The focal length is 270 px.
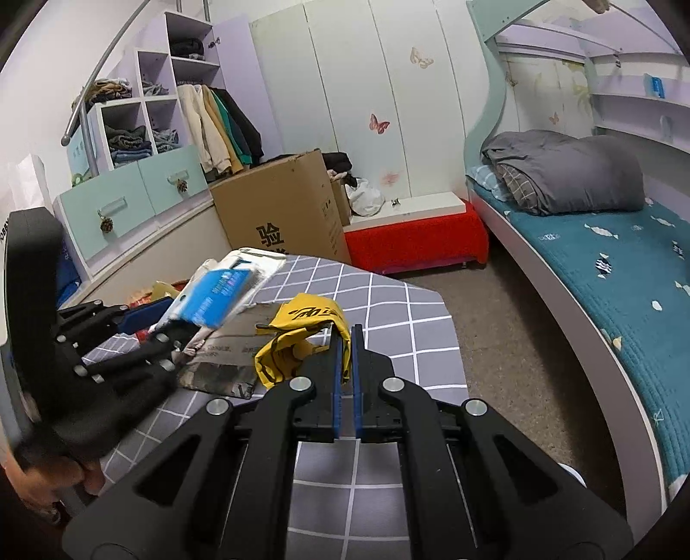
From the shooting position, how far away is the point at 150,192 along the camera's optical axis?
80.6 cm

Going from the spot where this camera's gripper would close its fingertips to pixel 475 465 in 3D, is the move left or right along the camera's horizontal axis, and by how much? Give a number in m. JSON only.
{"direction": "right", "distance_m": 0.032}

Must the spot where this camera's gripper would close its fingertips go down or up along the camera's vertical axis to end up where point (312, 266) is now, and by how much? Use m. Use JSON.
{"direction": "up", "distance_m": 0.035}

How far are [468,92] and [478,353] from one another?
146.4cm

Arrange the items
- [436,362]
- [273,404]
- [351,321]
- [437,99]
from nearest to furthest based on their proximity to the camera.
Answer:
[273,404], [436,362], [351,321], [437,99]

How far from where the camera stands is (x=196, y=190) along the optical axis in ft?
3.50

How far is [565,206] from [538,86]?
999 mm

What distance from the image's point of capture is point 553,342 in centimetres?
84.0

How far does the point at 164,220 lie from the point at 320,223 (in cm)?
65.9

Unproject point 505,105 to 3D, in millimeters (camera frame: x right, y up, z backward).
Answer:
(1000, 1012, -1230)

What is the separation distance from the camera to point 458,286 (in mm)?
1362

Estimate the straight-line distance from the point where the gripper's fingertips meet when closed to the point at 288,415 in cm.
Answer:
6.6

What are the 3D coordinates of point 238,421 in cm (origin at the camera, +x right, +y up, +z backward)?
(-3.3, -4.8, -6.7)

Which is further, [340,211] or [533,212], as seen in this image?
[340,211]

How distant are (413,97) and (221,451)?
1719mm

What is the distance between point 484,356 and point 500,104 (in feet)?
4.80

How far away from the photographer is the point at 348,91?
1.37 metres

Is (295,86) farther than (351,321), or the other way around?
(295,86)

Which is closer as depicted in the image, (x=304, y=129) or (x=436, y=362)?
(x=436, y=362)

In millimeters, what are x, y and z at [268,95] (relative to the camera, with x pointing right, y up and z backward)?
(-502, 1087, -1399)

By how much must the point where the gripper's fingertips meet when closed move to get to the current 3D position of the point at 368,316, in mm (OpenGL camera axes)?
(19, -11, -115)

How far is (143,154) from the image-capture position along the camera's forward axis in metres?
0.77

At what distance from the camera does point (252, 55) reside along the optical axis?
1214mm

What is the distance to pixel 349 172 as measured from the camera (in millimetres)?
1611

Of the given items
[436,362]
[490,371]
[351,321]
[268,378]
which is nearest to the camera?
[268,378]

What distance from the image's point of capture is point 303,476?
0.400 feet

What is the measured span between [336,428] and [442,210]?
145.0 centimetres
